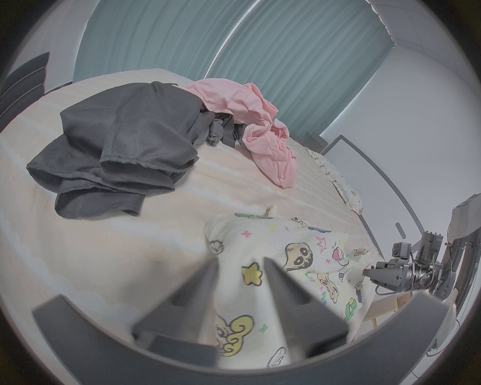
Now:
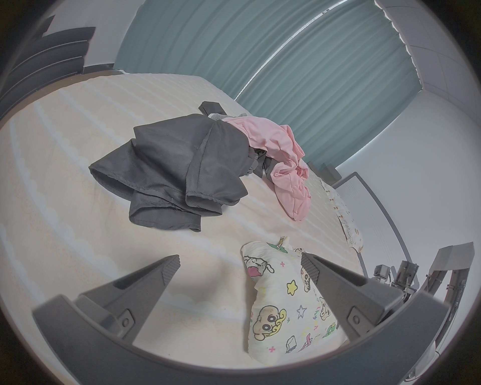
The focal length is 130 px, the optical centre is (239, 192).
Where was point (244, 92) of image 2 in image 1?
[210, 75]
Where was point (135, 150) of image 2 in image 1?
[68, 140]
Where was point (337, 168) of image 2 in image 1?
[321, 135]
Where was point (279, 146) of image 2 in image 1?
[246, 106]
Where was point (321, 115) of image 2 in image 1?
[294, 84]
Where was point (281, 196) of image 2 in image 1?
[261, 163]
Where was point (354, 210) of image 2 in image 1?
[347, 173]
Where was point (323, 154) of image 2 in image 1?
[305, 122]
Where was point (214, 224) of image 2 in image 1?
[165, 204]
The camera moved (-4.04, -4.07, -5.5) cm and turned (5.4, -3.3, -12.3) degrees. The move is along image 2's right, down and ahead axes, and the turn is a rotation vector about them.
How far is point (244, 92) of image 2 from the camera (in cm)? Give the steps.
Same point in image 1: (210, 75)
Lens distortion: too large to triangulate
Depth ≈ 114.4 cm
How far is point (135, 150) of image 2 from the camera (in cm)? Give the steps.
Same point in image 1: (68, 140)
Lens distortion: too large to triangulate
Depth ≈ 14.2 cm
